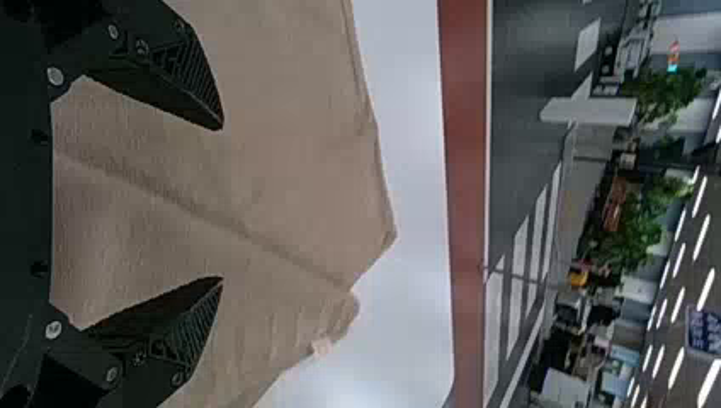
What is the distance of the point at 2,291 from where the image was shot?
0.305ft

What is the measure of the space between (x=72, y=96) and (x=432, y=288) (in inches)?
22.66

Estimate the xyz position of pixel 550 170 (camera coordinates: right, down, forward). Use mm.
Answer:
(2756, -462, 5334)

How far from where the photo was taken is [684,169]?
5190mm

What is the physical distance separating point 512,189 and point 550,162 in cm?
173.3

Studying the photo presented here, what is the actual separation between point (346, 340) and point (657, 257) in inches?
460.06

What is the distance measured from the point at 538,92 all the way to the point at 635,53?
547.6cm

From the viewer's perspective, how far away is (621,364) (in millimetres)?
8537

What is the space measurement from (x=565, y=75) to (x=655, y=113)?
351.6 centimetres

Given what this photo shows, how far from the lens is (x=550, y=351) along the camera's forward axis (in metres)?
7.687

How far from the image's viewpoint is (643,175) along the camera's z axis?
33.486 feet

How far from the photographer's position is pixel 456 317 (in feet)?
10.662

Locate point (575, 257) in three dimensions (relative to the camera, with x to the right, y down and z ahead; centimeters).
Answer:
(520.7, 133.4, 886.4)

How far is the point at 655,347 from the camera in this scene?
8279mm

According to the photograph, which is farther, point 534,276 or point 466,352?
point 534,276

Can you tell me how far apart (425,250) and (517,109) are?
136.31 inches

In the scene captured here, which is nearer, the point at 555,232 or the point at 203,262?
the point at 203,262

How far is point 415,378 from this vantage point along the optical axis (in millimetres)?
669

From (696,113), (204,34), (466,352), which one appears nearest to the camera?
(204,34)

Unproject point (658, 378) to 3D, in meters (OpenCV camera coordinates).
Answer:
(6.375, 3.761, 7.797)

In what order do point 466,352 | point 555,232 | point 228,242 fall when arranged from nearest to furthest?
point 228,242, point 466,352, point 555,232

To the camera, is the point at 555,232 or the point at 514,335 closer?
the point at 514,335

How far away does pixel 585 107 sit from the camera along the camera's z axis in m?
4.285
